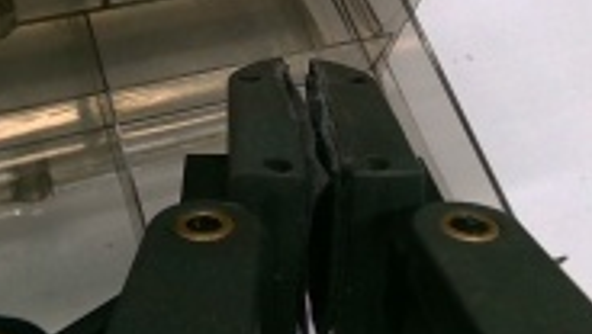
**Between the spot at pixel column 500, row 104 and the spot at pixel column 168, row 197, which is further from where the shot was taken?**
spot at pixel column 500, row 104

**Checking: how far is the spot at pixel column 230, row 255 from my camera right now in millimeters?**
72

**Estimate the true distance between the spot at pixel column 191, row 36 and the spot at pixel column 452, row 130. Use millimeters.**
98

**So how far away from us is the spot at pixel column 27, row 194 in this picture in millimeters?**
189

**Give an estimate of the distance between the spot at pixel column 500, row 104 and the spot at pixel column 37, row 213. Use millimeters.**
150

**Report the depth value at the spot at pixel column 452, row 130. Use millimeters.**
163

